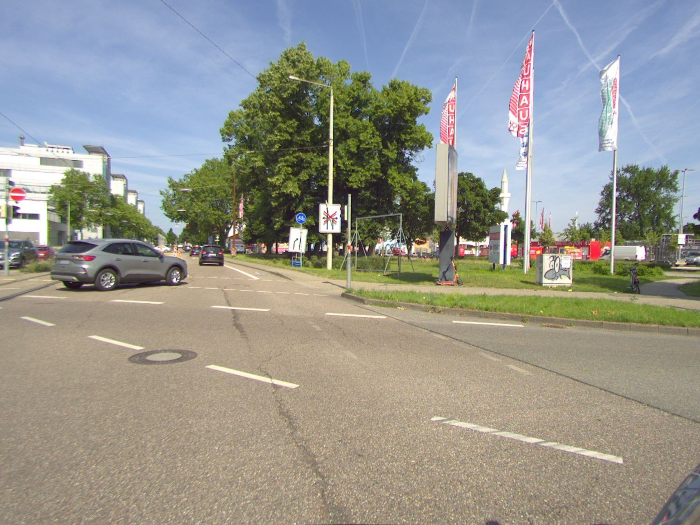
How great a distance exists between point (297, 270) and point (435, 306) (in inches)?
569

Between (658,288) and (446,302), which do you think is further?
(658,288)

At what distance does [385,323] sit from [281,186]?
35.5 metres

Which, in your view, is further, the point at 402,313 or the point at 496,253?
the point at 496,253

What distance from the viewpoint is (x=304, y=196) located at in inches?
1795

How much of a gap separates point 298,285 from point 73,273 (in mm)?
7581

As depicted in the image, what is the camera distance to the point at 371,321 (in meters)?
9.26

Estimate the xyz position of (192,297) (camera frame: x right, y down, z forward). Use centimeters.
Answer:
(-450, 97, 1253)

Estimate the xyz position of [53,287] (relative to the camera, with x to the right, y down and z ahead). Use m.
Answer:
(-10.13, 0.81, 14.99)

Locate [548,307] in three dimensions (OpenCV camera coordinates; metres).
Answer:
(4.78, 1.04, 10.40)

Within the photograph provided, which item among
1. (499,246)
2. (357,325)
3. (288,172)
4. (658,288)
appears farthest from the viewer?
(288,172)

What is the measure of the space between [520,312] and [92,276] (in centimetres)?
1245

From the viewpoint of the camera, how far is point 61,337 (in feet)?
22.9

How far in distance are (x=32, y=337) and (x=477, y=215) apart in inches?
1522

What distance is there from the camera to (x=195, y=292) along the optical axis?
13873 mm

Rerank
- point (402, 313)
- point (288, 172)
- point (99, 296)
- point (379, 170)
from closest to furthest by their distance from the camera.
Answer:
point (402, 313) → point (99, 296) → point (379, 170) → point (288, 172)

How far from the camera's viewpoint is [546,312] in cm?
1003

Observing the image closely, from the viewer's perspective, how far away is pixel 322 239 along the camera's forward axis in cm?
4725

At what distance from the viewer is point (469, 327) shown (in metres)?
8.65

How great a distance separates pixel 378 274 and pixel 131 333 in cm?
1493

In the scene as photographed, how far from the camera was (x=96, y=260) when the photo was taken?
13.6 m

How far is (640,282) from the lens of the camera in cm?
1874

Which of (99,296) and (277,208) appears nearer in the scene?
(99,296)
